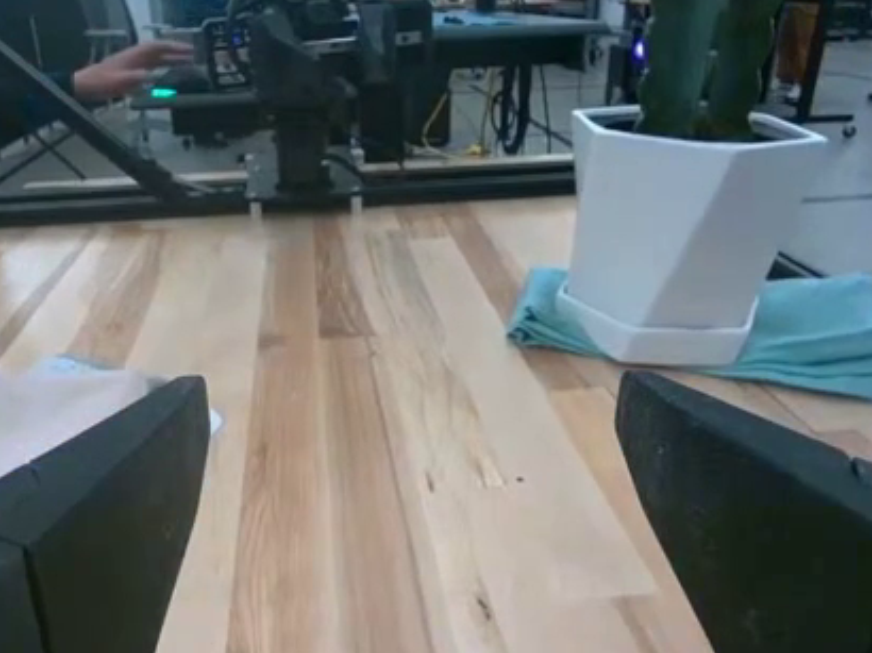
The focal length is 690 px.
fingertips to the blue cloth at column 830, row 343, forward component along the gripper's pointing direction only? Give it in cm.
about 27.0 cm
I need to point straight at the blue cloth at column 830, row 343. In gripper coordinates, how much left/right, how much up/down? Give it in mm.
right 272 mm, down 120 mm
